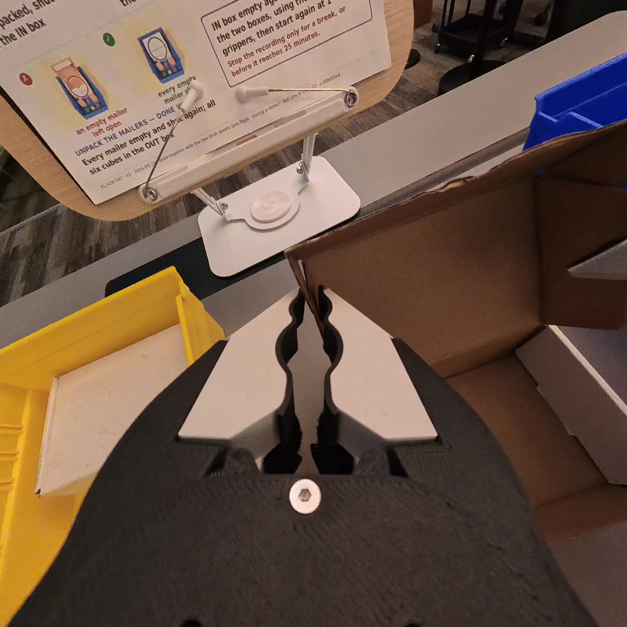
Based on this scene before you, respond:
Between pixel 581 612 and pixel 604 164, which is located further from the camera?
pixel 604 164

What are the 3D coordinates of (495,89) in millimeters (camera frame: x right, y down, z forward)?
(285, -350, 411)

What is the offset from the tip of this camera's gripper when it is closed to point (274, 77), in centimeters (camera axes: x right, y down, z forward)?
(-3.1, -17.9, 6.2)

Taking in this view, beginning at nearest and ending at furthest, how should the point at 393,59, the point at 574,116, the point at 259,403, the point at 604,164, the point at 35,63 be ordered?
the point at 259,403 → the point at 604,164 → the point at 35,63 → the point at 574,116 → the point at 393,59

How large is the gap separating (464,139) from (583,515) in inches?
17.00

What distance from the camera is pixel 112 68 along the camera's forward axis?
0.190 metres

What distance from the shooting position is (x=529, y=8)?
6.209 feet

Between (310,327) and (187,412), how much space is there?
22.2cm

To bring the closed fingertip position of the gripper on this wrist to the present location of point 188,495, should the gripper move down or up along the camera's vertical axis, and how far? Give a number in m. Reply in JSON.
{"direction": "down", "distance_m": 0.049}

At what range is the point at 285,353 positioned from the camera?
0.100 meters

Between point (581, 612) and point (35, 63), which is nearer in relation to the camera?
point (581, 612)

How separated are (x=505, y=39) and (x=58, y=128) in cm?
262.6

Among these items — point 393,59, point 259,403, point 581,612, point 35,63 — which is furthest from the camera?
point 393,59

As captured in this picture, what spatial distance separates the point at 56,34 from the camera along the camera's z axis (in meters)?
0.174

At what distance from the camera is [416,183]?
35.5 cm

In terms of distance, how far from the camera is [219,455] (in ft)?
0.202

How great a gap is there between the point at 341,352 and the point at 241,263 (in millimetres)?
296

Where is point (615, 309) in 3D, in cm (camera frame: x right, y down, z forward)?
(15.9, -0.2, 13.9)

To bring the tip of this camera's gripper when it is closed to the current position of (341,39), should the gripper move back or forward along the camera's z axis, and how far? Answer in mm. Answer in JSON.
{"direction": "forward", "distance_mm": 60}

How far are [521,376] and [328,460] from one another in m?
0.177

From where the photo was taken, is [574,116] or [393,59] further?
[393,59]

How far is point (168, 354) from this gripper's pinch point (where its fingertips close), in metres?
0.173

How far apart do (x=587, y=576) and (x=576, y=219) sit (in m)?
0.217

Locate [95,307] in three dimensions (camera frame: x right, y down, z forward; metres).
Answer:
(-0.190, -0.006, 0.230)

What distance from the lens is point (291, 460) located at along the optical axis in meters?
0.229

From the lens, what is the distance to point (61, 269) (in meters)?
1.757

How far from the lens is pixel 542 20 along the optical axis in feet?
5.635
